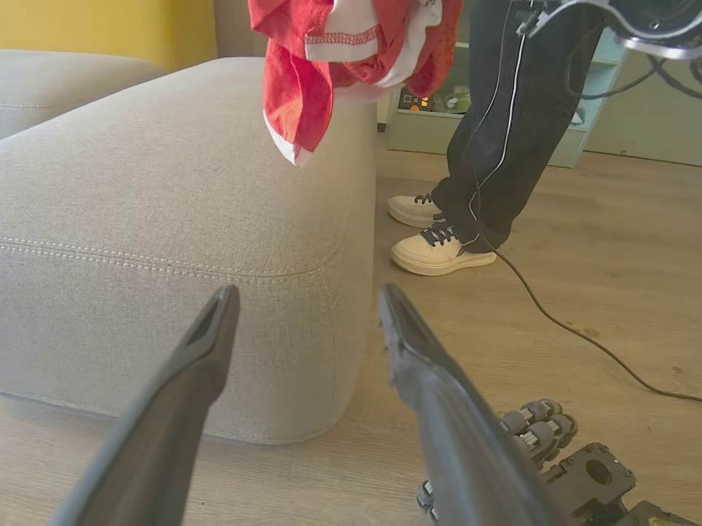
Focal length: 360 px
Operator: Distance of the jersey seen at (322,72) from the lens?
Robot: roughly 234 millimeters
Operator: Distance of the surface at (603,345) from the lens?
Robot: roughly 785 millimeters
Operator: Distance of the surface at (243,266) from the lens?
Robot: roughly 309 millimeters
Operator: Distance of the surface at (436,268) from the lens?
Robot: roughly 906 millimeters
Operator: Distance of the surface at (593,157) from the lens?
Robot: roughly 1732 millimeters
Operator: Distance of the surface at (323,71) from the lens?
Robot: roughly 230 millimeters
